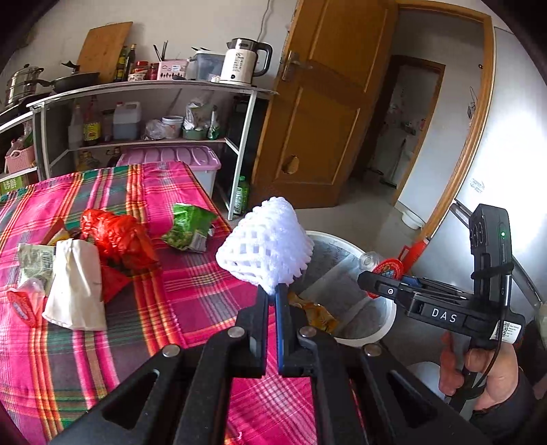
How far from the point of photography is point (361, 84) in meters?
1.02

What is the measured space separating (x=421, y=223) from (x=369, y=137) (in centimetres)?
134.4

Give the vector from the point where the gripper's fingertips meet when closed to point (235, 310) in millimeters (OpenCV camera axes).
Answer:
(-33, 36, 59)

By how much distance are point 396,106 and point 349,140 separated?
7.125 ft

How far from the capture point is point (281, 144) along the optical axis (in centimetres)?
110.5

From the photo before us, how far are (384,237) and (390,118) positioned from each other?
2170 mm

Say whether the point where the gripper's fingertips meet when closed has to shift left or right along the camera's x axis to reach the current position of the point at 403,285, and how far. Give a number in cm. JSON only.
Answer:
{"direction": "right", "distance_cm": 11.2}

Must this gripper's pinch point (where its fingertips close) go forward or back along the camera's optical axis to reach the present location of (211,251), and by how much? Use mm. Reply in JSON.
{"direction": "forward", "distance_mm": 118}

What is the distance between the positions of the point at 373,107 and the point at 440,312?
1.59m

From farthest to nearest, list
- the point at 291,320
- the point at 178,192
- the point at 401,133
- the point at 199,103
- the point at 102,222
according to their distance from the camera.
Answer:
the point at 401,133
the point at 199,103
the point at 178,192
the point at 102,222
the point at 291,320

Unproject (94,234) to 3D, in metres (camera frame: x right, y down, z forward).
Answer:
(-0.209, -0.001, 0.185)

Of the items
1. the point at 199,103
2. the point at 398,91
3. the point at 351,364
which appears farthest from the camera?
the point at 398,91

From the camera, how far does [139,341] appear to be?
0.14 meters

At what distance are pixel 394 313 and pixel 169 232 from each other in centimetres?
35.1

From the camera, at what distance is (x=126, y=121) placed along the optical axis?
2.621ft

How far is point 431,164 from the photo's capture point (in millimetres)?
1721

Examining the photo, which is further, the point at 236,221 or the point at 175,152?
the point at 236,221

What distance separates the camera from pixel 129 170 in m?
0.36

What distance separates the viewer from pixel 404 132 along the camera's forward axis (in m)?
2.74

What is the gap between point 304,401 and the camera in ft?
0.43

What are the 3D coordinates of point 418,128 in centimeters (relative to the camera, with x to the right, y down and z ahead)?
(243.6, -176.6, 249.1)

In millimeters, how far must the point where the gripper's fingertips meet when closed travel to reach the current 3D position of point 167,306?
110

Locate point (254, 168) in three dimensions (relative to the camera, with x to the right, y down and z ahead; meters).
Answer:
(-0.089, -0.377, 1.139)

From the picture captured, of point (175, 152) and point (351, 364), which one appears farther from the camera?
point (175, 152)

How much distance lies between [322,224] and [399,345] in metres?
0.96

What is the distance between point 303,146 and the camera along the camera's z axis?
3.847ft

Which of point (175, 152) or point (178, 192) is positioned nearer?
point (178, 192)
